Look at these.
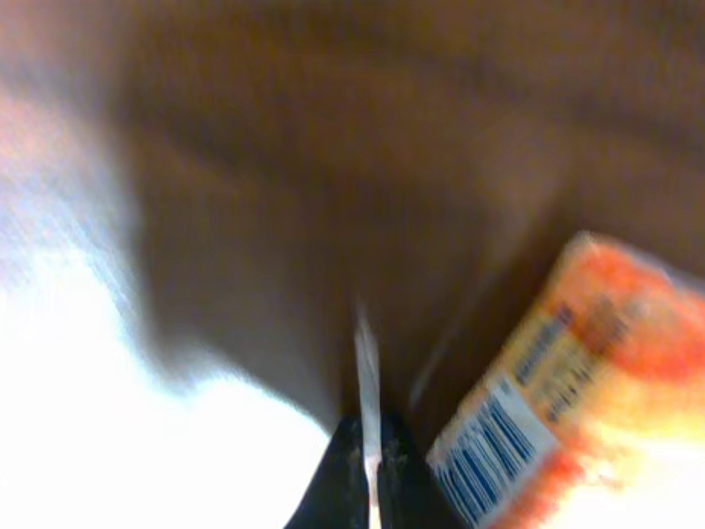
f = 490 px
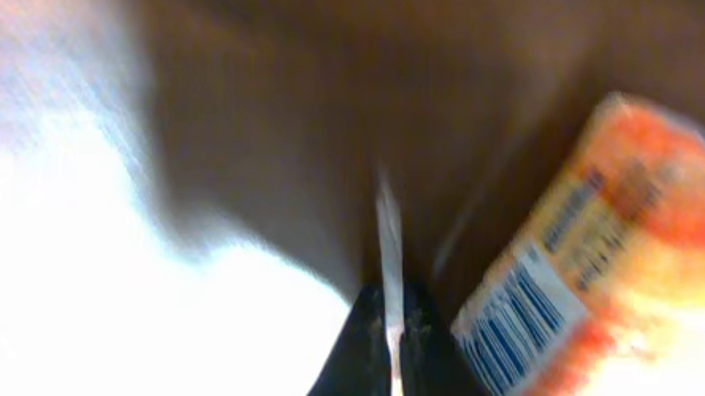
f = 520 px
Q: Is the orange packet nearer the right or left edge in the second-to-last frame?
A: right
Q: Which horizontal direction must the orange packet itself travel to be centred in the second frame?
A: left
